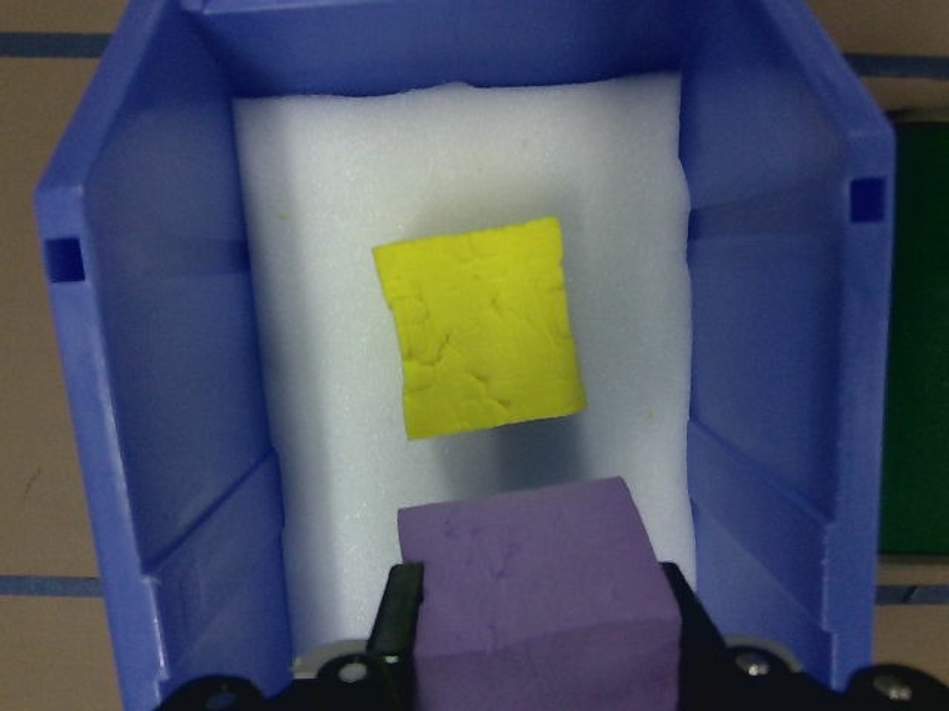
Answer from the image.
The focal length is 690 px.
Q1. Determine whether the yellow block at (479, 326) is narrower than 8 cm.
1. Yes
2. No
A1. 1

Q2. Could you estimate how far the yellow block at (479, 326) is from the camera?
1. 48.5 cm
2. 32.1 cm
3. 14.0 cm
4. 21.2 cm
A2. 4

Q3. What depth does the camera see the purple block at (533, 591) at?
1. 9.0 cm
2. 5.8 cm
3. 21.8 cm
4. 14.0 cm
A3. 4

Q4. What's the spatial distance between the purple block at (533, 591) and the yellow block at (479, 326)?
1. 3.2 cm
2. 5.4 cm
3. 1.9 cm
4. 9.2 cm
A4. 4

